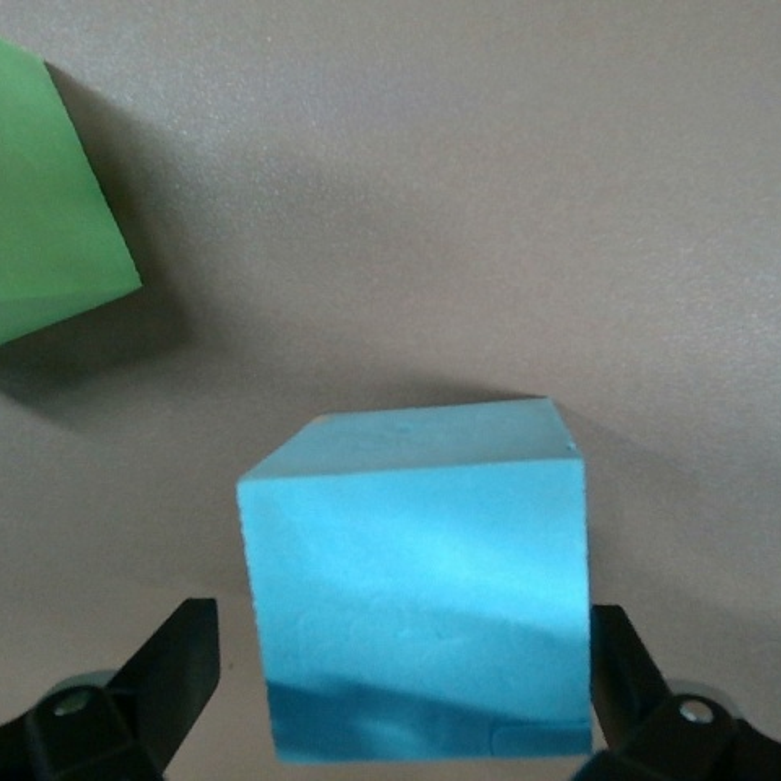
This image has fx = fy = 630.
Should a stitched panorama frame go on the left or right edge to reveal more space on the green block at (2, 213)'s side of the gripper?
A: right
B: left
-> B
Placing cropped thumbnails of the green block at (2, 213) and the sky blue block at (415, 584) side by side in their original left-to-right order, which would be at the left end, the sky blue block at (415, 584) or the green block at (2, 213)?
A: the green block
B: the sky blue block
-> A
